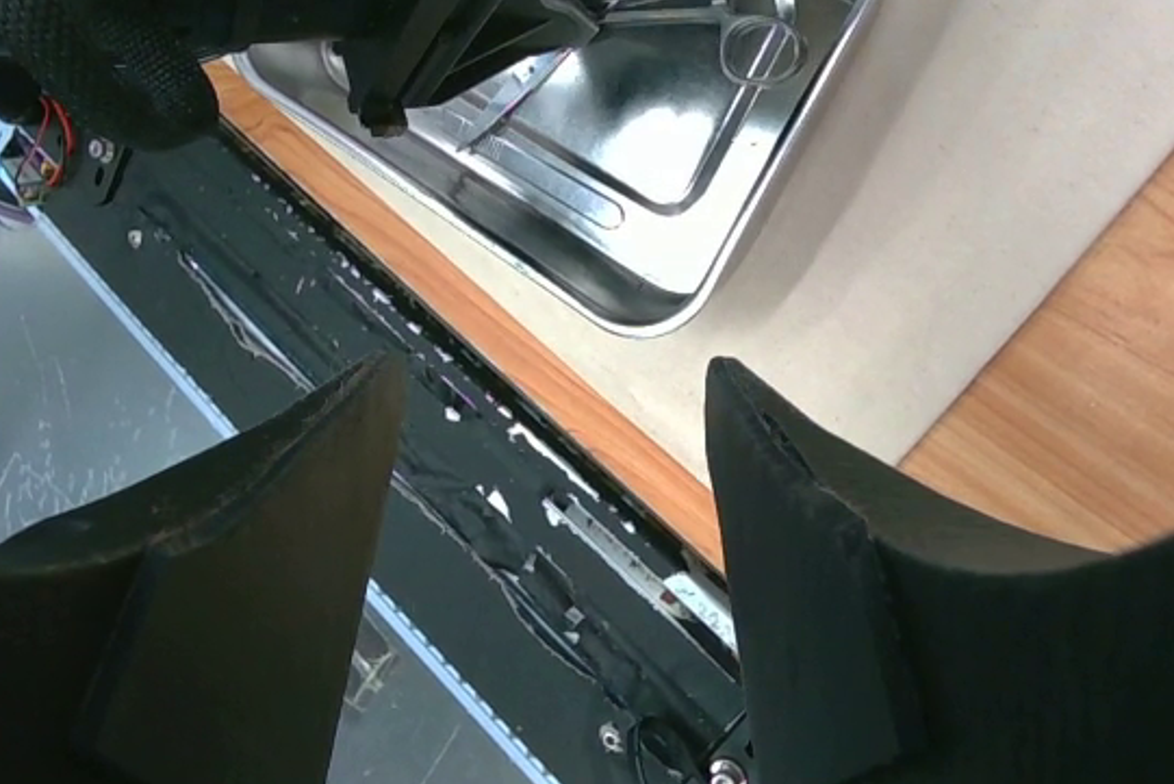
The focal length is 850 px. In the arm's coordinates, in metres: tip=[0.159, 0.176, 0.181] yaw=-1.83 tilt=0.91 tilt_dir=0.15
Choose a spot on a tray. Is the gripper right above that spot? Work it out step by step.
Tray: at (619, 192)
Spot straight below the gripper: (784, 302)
Gap right in the picture: about -0.064 m
Gap up in the picture: about 0.040 m
Picture right, in the arm's axes = (cos(yaw), sin(yaw)) = (cos(-1.83), sin(-1.83)) = (-0.256, -0.967)
Picture up, in the arm's axes = (-sin(yaw), cos(yaw)) = (0.967, -0.256)
Move = gap right * picture right + gap up * picture up = -0.064 * (-0.256, -0.967) + 0.040 * (0.967, -0.256) = (0.055, 0.052) m
Target = tip + move = (0.159, 0.176) + (0.055, 0.052) = (0.214, 0.228) m
Distance to move = sqrt(0.055^2 + 0.052^2) = 0.076 m
Lined up (within 0.02 m)? 0.076 >= 0.02, so no
